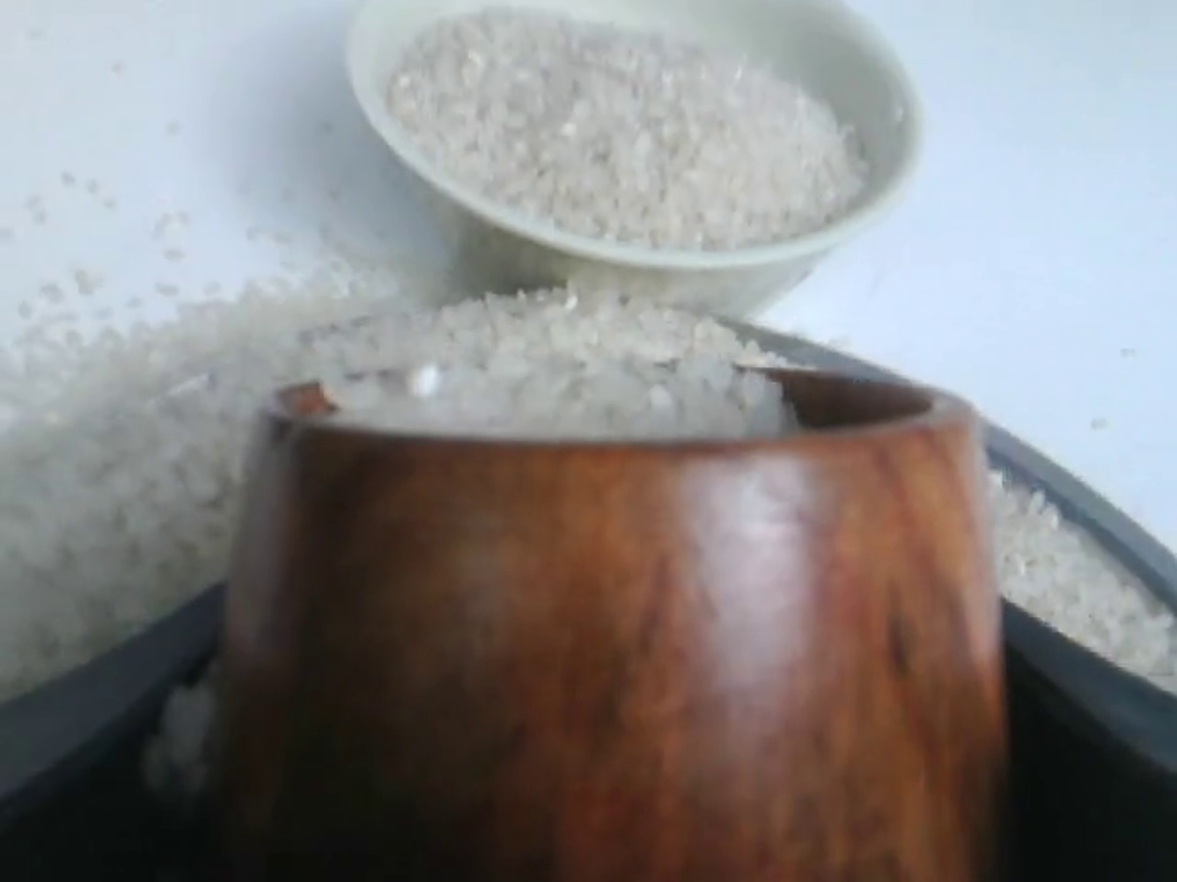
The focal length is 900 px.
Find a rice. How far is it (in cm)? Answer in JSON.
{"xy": [648, 138], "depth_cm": 21.0}
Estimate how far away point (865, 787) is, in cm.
6.9
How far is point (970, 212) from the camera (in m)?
0.29
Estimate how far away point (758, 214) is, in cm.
20.2
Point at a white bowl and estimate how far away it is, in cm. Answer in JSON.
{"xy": [815, 41], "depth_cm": 24.1}
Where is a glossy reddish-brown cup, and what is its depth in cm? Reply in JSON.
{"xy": [521, 662], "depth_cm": 6.4}
